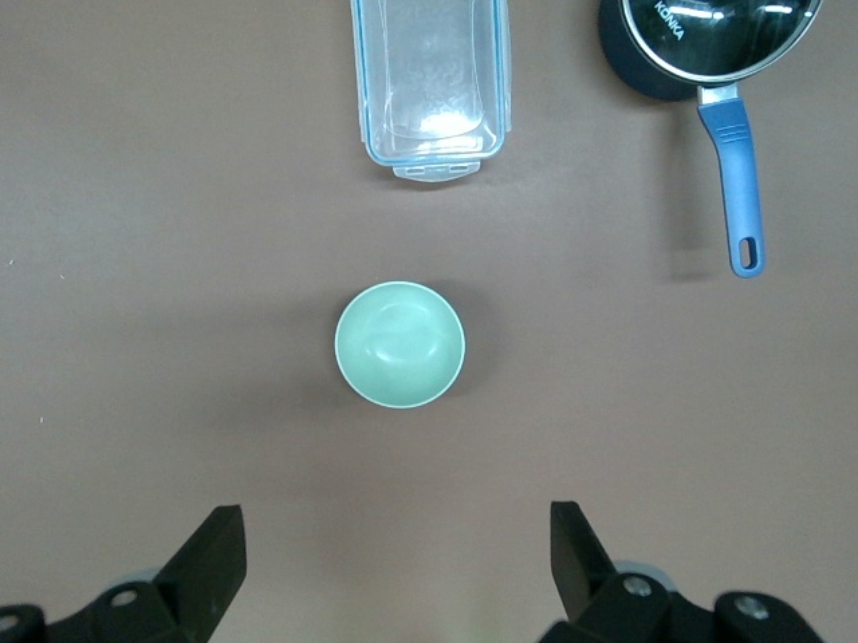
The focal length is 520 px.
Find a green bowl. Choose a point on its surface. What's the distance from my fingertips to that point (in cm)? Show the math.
Where the fingertips would meet: at (398, 512), depth ≈ 16.4 cm
Green bowl: at (400, 335), depth ≈ 57.4 cm
Forward = object depth - fingertip depth = 57.4 - 16.4 = 41.0 cm
Right of the fingertips ≈ -2.5 cm
Down from the fingertips ≈ -4.7 cm
Straight-line distance = √(forward² + right² + down²) = √(41.0² + (-2.5)² + (-4.7)²) = 41.3 cm
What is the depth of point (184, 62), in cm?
53.8
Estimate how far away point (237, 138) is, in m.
0.549
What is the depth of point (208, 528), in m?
0.133
